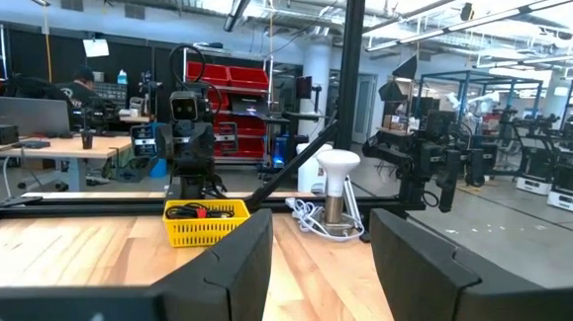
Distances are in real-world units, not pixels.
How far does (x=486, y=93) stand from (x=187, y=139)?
572.8 centimetres

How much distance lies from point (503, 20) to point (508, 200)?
266.2 cm

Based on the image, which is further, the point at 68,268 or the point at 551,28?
the point at 551,28

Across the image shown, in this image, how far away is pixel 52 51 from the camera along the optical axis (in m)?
4.253

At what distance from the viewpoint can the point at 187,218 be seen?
0.584 metres

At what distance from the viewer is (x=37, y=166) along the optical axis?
333.2 centimetres

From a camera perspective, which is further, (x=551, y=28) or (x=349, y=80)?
(x=551, y=28)

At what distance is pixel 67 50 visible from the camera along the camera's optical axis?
4314mm

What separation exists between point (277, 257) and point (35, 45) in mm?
5121

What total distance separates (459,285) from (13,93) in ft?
9.532

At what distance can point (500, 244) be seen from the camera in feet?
9.478

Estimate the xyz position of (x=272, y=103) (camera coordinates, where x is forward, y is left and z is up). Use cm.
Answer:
(439.7, 18.5, 77.9)

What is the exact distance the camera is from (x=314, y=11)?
499.8cm

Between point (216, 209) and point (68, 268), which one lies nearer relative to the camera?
point (68, 268)

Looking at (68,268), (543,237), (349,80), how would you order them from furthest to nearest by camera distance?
(543,237)
(349,80)
(68,268)

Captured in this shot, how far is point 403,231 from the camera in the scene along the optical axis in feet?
0.274

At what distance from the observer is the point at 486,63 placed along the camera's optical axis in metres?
5.085

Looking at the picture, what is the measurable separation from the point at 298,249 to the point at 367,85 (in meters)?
4.974

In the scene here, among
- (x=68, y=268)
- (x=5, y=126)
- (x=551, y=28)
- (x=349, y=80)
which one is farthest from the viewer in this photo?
(x=551, y=28)

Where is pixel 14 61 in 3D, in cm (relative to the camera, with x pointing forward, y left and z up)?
(410.7, 341.2, 124.0)

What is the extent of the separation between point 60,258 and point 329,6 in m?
5.043

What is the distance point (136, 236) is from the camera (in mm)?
608

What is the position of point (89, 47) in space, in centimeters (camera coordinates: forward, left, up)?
(440.1, 265.7, 152.2)
